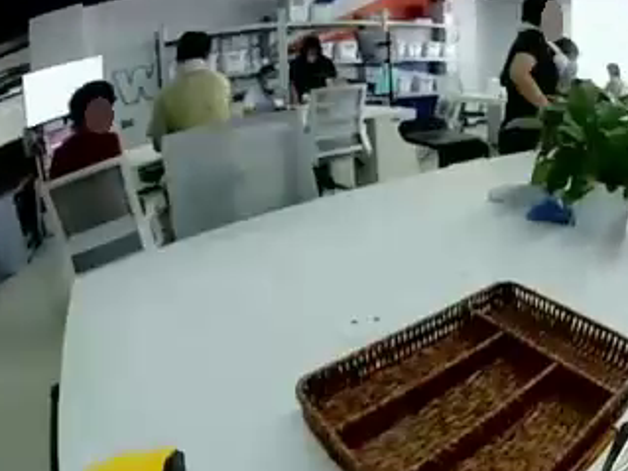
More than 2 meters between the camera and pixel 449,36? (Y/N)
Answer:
Y
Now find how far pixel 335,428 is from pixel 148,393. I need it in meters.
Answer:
around 0.27 meters
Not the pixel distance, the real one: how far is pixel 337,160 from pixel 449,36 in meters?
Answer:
around 3.19 meters
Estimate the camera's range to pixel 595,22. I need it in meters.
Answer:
around 4.11 meters
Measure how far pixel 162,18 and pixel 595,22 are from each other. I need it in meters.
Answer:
around 5.53 meters
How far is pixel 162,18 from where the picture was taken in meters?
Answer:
around 4.20 meters
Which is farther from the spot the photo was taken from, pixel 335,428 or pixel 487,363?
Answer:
pixel 487,363
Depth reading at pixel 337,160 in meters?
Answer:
around 3.34 meters
